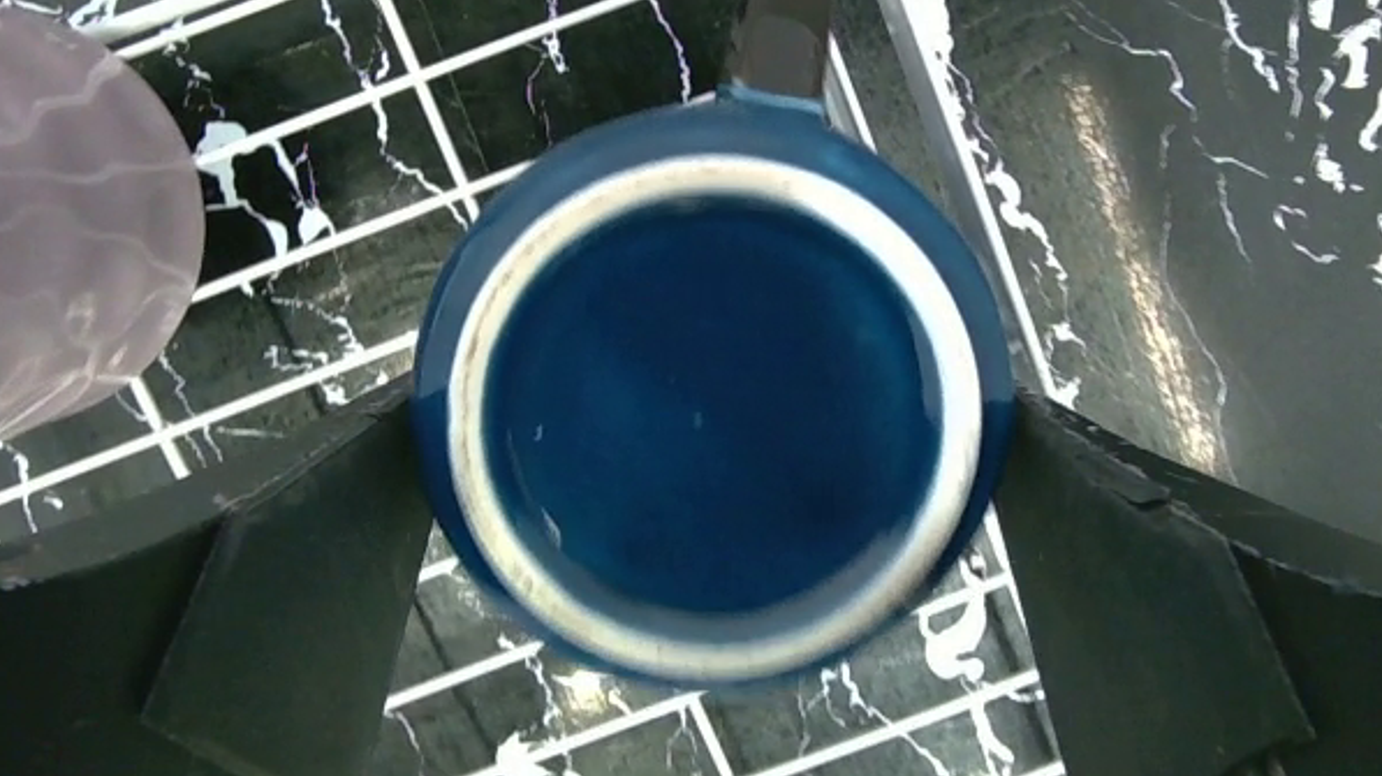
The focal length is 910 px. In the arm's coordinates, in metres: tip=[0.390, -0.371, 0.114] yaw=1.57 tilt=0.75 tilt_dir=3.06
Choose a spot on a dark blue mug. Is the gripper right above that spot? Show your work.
Dark blue mug: pixel (716, 374)
Where the gripper would land: (721, 389)
Error right in the picture: about -0.003 m
Error up in the picture: about 0.008 m
Picture right, in the arm's axes = (cos(yaw), sin(yaw)) = (cos(1.57), sin(1.57)) = (0.001, 1.000)
Picture up, in the arm's axes = (-sin(yaw), cos(yaw)) = (-1.000, 0.001)
Move = error right * picture right + error up * picture up = -0.003 * (0.001, 1.000) + 0.008 * (-1.000, 0.001) = (-0.008, -0.003) m
Target = tip + move = (0.390, -0.371) + (-0.008, -0.003) = (0.382, -0.374) m
Length of the move = sqrt((-0.008)^2 + (-0.003)^2) = 0.009 m
Lined up (within 0.02 m)? 0.009 < 0.02, so yes
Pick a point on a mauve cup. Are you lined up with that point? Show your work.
Mauve cup: pixel (93, 181)
Where the gripper would land: (721, 389)
Error right in the picture: about -0.112 m
Error up in the picture: about 0.032 m
Picture right, in the arm's axes = (cos(yaw), sin(yaw)) = (cos(1.57), sin(1.57)) = (0.001, 1.000)
Picture up, in the arm's axes = (-sin(yaw), cos(yaw)) = (-1.000, 0.001)
Move = error right * picture right + error up * picture up = -0.112 * (0.001, 1.000) + 0.032 * (-1.000, 0.001) = (-0.032, -0.112) m
Target = tip + move = (0.390, -0.371) + (-0.032, -0.112) = (0.358, -0.483) m
Length of the move = sqrt((-0.032)^2 + (-0.112)^2) = 0.116 m
Lined up (within 0.02 m)? 0.116 >= 0.02, so no
